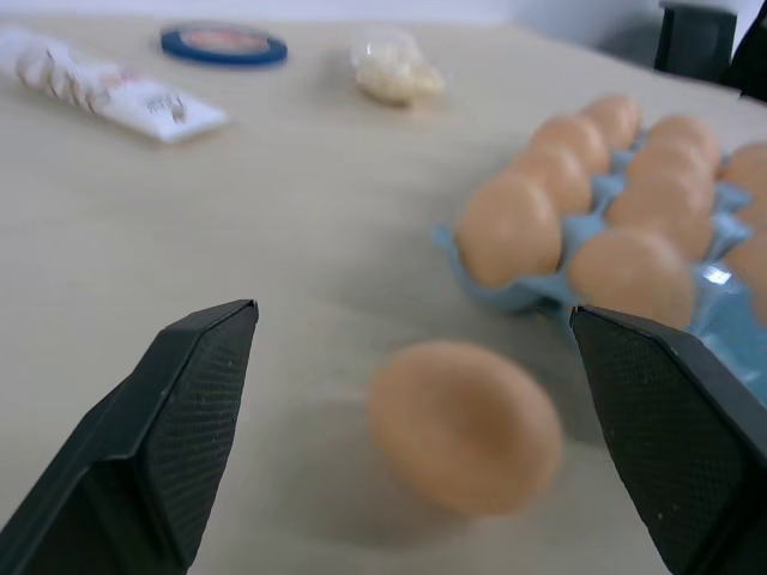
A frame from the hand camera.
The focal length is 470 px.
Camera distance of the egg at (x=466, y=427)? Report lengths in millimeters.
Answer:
about 104 mm
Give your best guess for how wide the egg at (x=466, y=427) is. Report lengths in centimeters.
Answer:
about 4.5 cm
